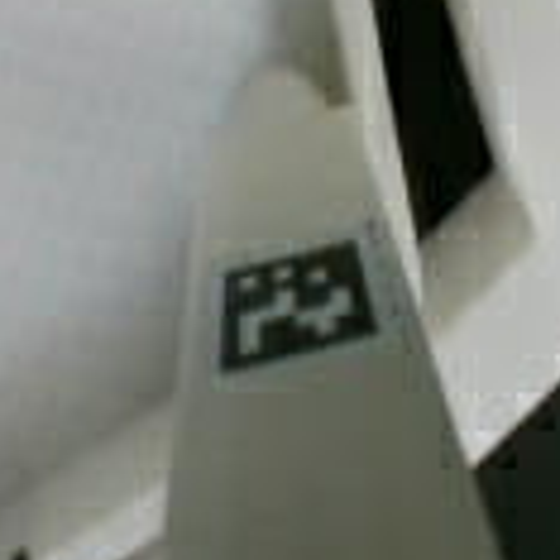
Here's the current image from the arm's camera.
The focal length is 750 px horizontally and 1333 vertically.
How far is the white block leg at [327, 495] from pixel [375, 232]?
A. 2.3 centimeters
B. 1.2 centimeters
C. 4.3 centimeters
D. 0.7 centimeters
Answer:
C
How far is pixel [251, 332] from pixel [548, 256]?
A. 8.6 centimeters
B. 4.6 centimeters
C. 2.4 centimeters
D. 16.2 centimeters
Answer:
A
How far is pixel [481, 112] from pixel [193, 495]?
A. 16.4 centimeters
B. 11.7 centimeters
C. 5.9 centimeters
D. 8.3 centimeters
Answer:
B
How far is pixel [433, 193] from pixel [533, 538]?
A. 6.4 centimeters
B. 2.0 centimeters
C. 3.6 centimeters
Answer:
A
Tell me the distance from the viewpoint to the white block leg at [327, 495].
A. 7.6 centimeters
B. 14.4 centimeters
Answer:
A
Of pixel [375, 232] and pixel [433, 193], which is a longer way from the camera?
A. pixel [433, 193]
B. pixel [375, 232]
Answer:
A
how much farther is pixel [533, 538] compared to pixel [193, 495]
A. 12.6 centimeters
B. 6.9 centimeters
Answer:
A
